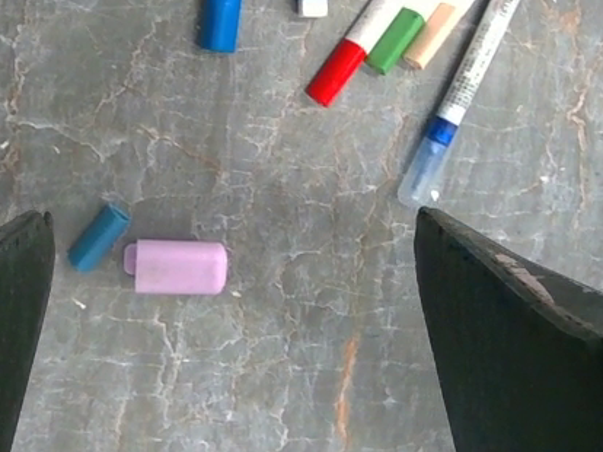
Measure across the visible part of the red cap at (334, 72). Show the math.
Real size ≈ 3.1 cm
Edge pixels: (314, 100), (356, 44)
Size in pixels = √((356 - 314)² + (100 - 44)²) = 70 px
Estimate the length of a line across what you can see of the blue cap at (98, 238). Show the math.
Real size ≈ 3.2 cm
Edge pixels: (75, 268), (121, 210)
Size in pixels = √((121 - 75)² + (268 - 210)²) = 74 px
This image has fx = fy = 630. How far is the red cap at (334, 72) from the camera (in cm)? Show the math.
Depth = focal length · real size / size in pixels = 630 · 3.1 / 70 = 27.9 cm
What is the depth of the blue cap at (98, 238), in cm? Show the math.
Depth = focal length · real size / size in pixels = 630 · 3.2 / 74 = 27.2 cm
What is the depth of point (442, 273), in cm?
12.8
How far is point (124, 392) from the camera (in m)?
0.295
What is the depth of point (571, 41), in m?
0.304
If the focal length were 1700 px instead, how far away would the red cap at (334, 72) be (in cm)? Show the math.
Depth = focal length · real size / size in pixels = 1700 · 3.1 / 70 = 75.3 cm
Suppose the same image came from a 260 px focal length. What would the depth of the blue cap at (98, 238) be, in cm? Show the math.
Depth = focal length · real size / size in pixels = 260 · 3.2 / 74 = 11.2 cm
